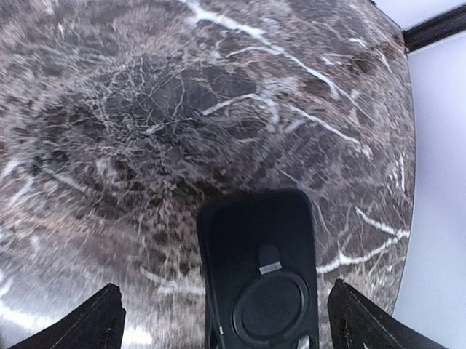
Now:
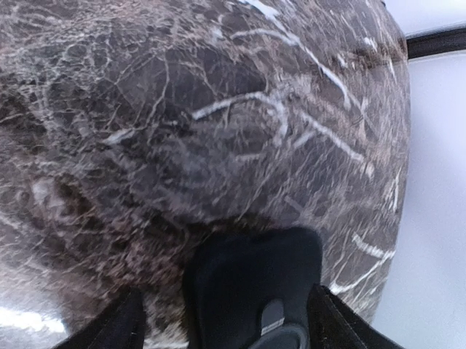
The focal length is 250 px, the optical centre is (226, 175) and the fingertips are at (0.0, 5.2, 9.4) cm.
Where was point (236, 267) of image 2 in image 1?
[237, 213]
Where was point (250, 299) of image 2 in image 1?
[251, 242]
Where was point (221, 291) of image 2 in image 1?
[226, 231]
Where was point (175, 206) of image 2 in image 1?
[193, 174]
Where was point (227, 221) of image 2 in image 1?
[234, 187]
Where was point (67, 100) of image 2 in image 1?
[118, 108]
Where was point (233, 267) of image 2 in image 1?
[235, 213]
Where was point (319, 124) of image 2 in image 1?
[307, 113]
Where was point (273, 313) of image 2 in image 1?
[269, 256]
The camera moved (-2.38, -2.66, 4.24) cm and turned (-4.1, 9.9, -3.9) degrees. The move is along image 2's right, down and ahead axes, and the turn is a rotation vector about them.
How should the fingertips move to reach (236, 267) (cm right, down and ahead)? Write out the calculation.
Same point in image 1: (237, 213)
Lens distortion: small
With the camera's turn undone = (237, 213) rotated by (4.1, -9.9, 3.9) degrees = (192, 194)
Shift in y = 194 − 267 = -73 px
Pixels from centre = 194 − 175 = 19 px
Depth = (focal length × move down − pixels from centre × move ahead) ÷ shift = (250 × (-2.66) − 19 × 4.24) ÷ (-73) = (-665 − 80.56) ÷ (-73) = -745.56 ÷ (-73) = 10.2 cm
Right of the camera = (x − centre x) × depth ÷ focal length = (236 − 226) × 10.2 ÷ 250 = 0.4 cm
Down from the camera = (y − centre y) × depth ÷ focal length = (267 − 175) × 10.2 ÷ 250 = 3.8 cm
Offset = (right, down, depth) − fingertips = (0.4, 3.8, 10.2) − (0.0, 5.2, 9.4) = (0.4, -1.4, 0.8) cm
Between the fingers? maybe
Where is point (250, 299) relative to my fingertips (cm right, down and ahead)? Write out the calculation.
Same point in image 1: (251, 242)
Lens distortion: too large to triangulate
Depth by eye ≈ 9.9 cm
Right of the camera ≈ 1.1 cm
Down from the camera ≈ 5.4 cm
Offset = (right, down, depth) − fingertips = (1.1, 5.4, 9.9) − (0.0, 5.2, 9.4) = (1.1, 0.2, 0.5) cm
Between the fingers? yes
